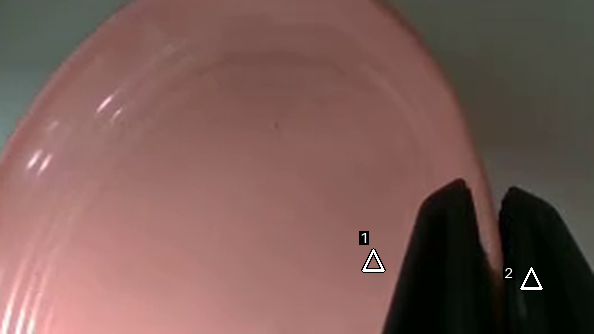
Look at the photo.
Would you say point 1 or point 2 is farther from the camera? Point 1.
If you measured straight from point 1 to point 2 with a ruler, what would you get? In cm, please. 5.4 cm.
